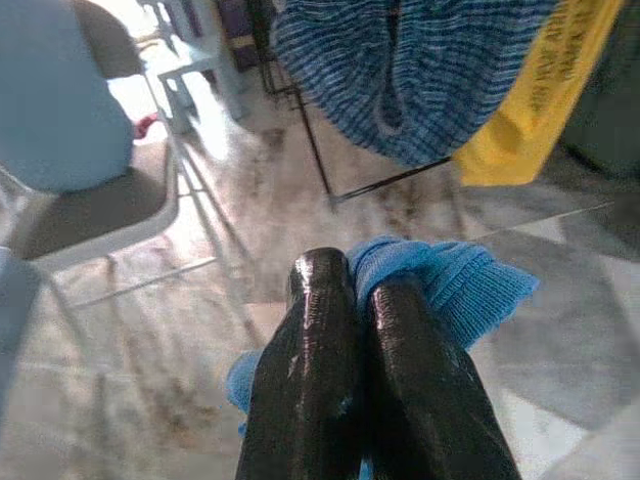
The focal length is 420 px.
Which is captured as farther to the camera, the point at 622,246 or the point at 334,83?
the point at 622,246

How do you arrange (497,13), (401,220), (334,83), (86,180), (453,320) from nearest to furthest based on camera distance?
(453,320) → (497,13) → (334,83) → (86,180) → (401,220)

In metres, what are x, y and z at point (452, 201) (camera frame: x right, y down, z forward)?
(0.382, -0.112, 1.189)

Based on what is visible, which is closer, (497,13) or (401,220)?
(497,13)

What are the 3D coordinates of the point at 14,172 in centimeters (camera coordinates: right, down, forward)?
(-63.5, -14.1, 85.8)

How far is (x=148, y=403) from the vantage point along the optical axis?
934 millimetres

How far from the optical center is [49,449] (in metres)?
0.903

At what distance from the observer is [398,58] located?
0.630 meters

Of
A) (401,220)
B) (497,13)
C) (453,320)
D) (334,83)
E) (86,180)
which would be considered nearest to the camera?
(453,320)

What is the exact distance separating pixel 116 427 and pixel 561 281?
106.7 cm

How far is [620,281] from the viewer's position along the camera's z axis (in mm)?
932

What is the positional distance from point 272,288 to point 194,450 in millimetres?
416

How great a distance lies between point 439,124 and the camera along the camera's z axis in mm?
715

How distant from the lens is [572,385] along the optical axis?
2.714 ft

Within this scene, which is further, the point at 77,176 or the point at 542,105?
the point at 77,176

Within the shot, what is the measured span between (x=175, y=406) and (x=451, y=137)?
2.646 feet

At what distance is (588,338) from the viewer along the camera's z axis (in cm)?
87.1

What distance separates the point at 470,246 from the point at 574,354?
94.7cm

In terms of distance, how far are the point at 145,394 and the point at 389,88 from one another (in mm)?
841

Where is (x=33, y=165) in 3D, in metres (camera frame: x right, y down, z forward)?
(-0.592, -0.154, 0.851)

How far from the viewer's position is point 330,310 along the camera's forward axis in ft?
0.237

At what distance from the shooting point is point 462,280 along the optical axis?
0.290 feet

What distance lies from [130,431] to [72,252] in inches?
16.37
